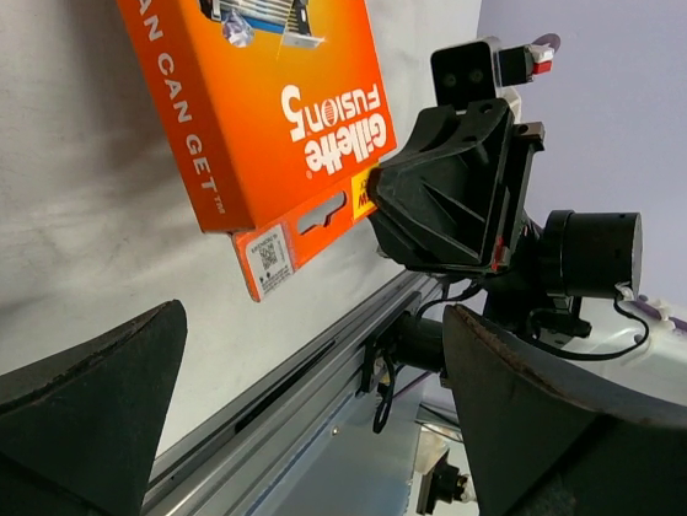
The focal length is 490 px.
what is distance of the spot at column 408, row 114 to the camera Answer: Approximately 0.495 meters.
what is distance of the spot at column 578, row 343 to the camera Answer: Approximately 0.376 meters.
what is distance of the spot at column 552, row 312 to the camera Answer: Approximately 0.364 meters.
what is distance of the spot at column 604, row 215 to the camera Answer: Approximately 0.315 meters.
what is distance of the spot at column 393, row 349 to the camera Answer: Approximately 0.572 meters.
what is distance of the spot at column 220, row 130 to the camera Answer: Approximately 0.131 meters.
Tell me the distance between the camera and the spot at column 492, row 181. Answer: Approximately 0.267 meters.
